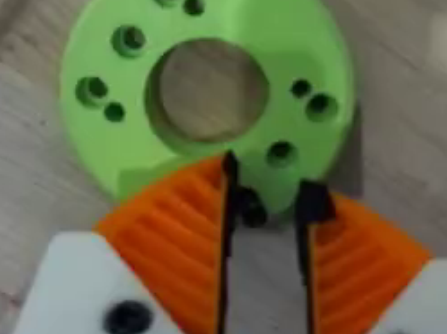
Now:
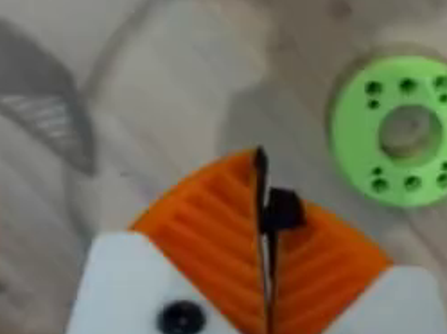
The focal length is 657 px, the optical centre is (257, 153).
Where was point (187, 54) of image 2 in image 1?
out of view
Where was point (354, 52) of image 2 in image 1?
hidden
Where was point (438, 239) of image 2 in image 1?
hidden
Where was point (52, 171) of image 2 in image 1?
out of view
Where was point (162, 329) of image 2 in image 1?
on the gripper
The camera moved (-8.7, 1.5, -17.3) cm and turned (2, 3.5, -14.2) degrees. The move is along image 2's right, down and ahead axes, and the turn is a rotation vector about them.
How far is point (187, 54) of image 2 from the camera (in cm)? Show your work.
Same point in image 1: out of view, so can't triangulate
Estimated depth: about 37.8 cm
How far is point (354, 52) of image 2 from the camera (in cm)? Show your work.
Same point in image 1: hidden, so can't triangulate
Estimated depth: about 37.8 cm
